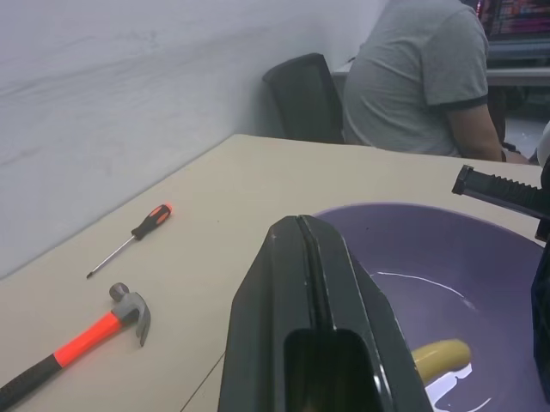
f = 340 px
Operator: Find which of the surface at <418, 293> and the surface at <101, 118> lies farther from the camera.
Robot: The surface at <101, 118>.
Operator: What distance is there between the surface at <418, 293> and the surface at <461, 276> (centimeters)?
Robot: About 3.6 cm.
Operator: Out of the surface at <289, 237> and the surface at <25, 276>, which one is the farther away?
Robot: The surface at <25, 276>.
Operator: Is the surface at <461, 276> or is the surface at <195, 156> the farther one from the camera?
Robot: The surface at <195, 156>.
